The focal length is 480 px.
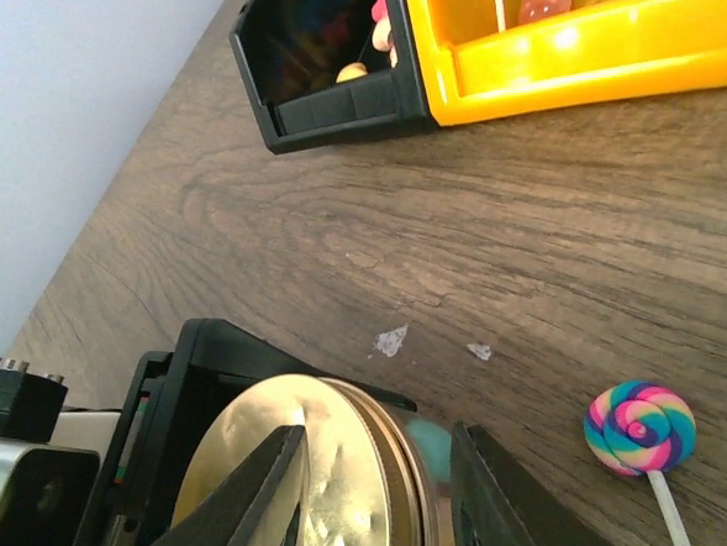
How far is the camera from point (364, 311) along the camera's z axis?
0.22 meters

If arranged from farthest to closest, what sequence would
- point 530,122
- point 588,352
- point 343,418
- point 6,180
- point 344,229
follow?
point 6,180 → point 344,229 → point 530,122 → point 588,352 → point 343,418

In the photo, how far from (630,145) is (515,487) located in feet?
0.50

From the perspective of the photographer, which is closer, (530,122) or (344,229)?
(530,122)

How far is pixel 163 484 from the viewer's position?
159 millimetres

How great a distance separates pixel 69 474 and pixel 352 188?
0.19 metres

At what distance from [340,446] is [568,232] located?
0.379 ft

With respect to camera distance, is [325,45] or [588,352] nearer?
[588,352]

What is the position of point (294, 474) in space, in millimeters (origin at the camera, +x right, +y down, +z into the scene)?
(-13, 37, 88)

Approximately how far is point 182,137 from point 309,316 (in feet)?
1.05

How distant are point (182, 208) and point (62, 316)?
195 millimetres

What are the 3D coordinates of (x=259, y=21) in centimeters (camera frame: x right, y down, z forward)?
(-5.7, -13.9, 26.7)

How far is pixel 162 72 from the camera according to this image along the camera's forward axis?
2.046 feet

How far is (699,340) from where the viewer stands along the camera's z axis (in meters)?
0.13

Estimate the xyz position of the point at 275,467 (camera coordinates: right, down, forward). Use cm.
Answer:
(-1.3, 3.0, 7.3)

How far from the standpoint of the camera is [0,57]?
0.52m

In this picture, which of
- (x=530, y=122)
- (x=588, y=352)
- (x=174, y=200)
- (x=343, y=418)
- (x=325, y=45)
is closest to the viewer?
(x=343, y=418)

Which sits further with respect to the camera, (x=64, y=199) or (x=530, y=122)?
(x=64, y=199)

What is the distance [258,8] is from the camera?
26.6 centimetres

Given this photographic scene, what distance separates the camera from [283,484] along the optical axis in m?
0.08

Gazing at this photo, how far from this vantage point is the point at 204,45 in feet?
1.85

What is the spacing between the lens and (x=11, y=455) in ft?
0.36

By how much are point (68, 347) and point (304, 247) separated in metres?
0.30
